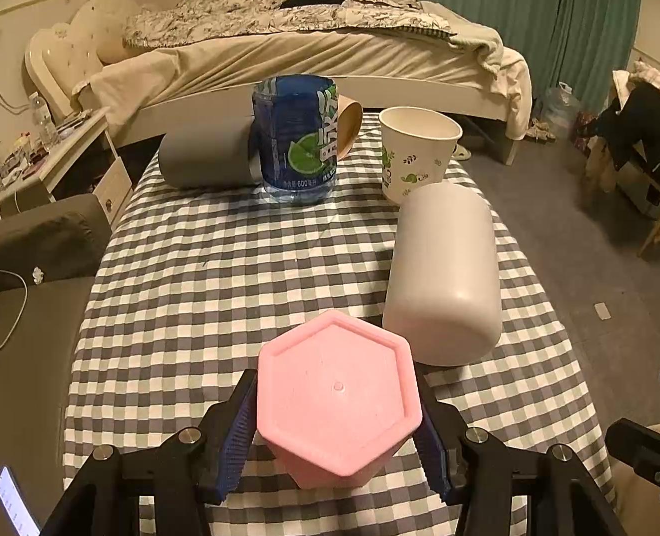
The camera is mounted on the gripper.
The distance between the lens and the brown cup located at (350, 126) is 13 inches.
As far as I can tell, the pink hexagonal cup located at (336, 399) is 3 inches from the camera.
From where the picture was taken, the grey cup located at (206, 161) is about 10 inches away.
The camera sees the white cup located at (444, 276) at a depth of 6 inches.
In this photo, of the surface at (514, 430) and the blue bottle located at (296, 139), the one closer to the camera is the surface at (514, 430).
As for the paper cup located at (416, 154) and the surface at (556, 236), the farther away is the surface at (556, 236).
Looking at the surface at (449, 329) and the surface at (413, 378), the camera sits closer to the surface at (413, 378).
Along the camera's viewing axis, the surface at (161, 202) is 11 inches out.
